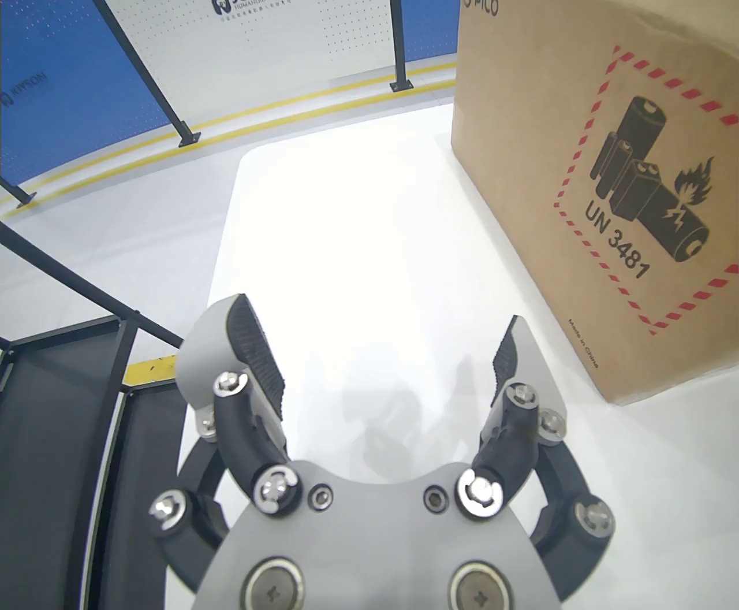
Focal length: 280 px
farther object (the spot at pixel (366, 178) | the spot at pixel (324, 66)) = the spot at pixel (324, 66)
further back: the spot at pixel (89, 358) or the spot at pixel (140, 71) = the spot at pixel (140, 71)
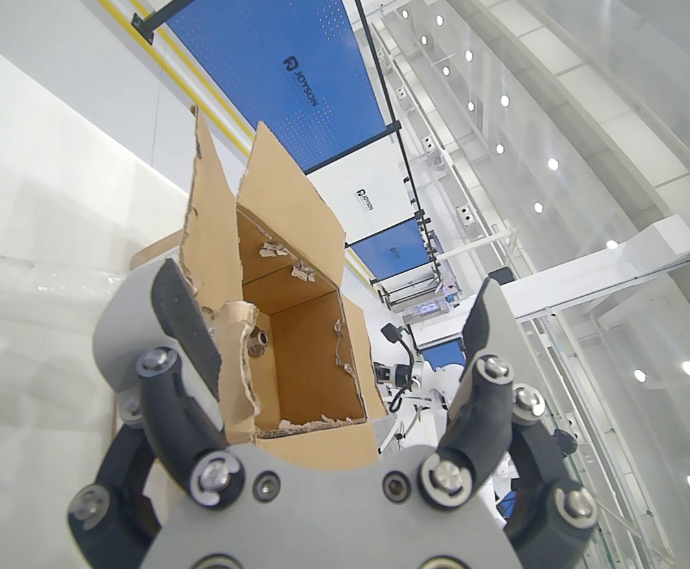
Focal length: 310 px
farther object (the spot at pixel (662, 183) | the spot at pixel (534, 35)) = the spot at pixel (534, 35)
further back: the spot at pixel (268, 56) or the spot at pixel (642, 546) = the spot at pixel (642, 546)
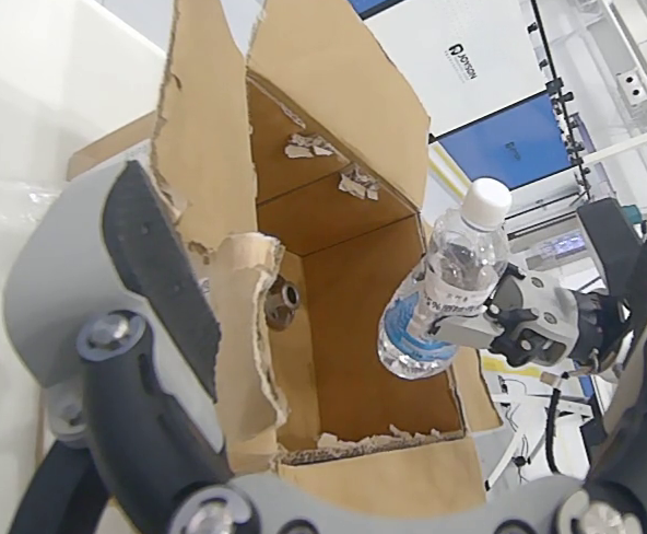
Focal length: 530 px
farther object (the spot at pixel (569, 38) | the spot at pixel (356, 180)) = the spot at pixel (569, 38)
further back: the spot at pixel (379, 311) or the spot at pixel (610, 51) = the spot at pixel (610, 51)
